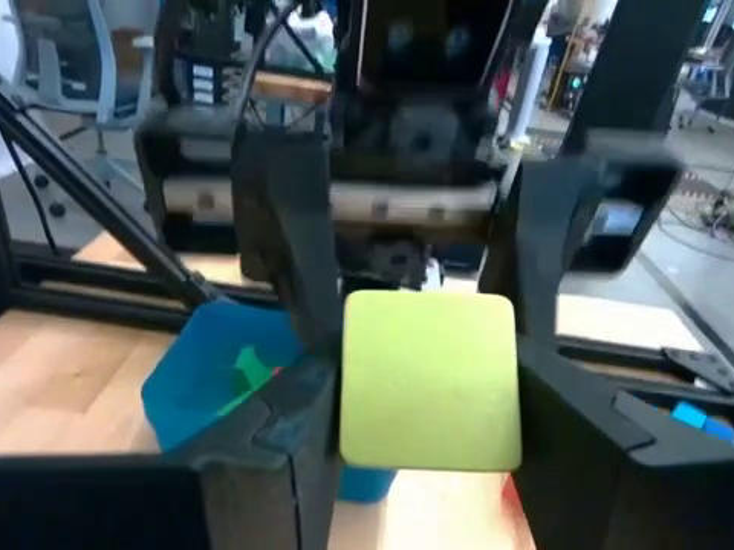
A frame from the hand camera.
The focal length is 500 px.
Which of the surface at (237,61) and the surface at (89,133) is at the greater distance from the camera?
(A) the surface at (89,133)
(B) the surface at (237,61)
A
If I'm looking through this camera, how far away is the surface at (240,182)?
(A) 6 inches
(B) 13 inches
A
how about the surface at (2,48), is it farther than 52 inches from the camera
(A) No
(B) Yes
B
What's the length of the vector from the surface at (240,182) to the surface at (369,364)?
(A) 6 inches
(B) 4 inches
B
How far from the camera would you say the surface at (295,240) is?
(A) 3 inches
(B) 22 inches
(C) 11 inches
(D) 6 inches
D
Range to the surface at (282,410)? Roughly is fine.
3 inches
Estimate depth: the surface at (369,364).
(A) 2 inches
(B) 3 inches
B
